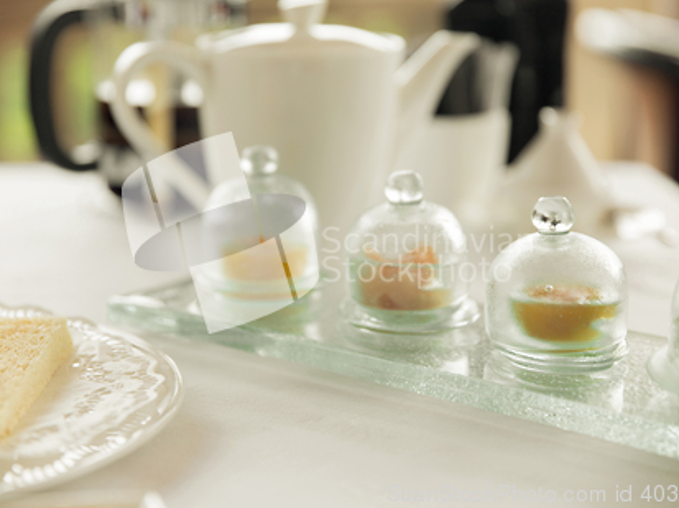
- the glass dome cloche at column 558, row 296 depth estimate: 544 millimetres
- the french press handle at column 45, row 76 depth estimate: 866 millimetres
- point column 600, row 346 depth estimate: 539 millimetres
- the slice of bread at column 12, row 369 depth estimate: 526 millimetres
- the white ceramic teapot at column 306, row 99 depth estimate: 744 millimetres
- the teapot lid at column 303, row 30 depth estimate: 752 millimetres
